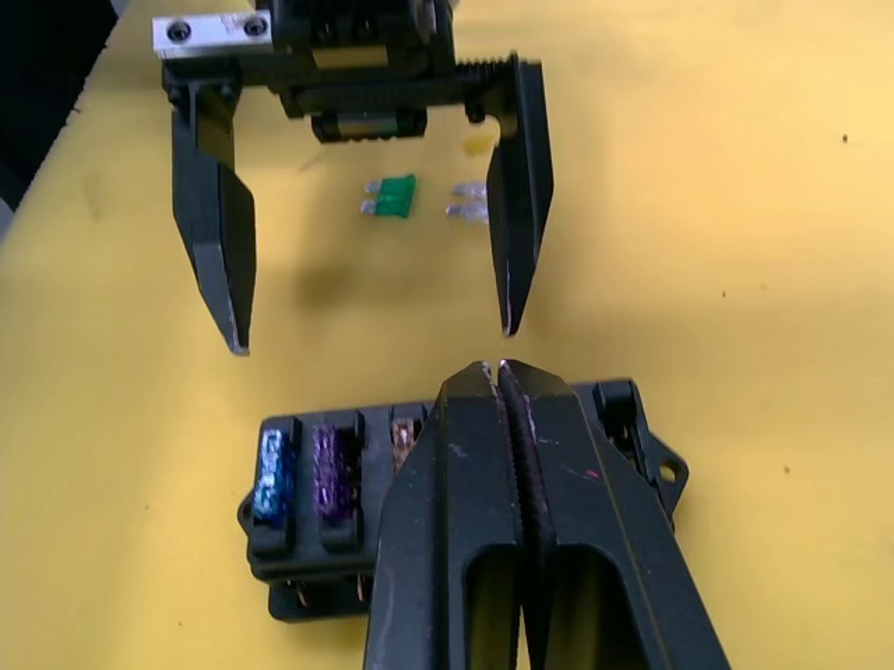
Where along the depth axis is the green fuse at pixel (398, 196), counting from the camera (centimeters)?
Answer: 19.6 centimeters
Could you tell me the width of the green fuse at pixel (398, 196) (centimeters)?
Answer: 1.7 centimeters
